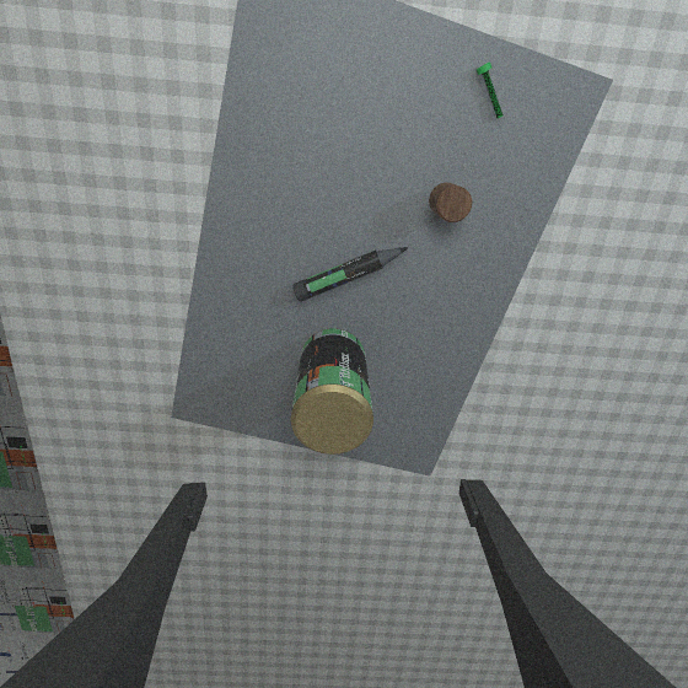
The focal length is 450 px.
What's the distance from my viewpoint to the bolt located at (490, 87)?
about 36.5 cm
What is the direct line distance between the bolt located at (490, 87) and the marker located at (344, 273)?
about 19.1 cm
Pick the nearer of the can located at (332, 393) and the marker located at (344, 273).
the can
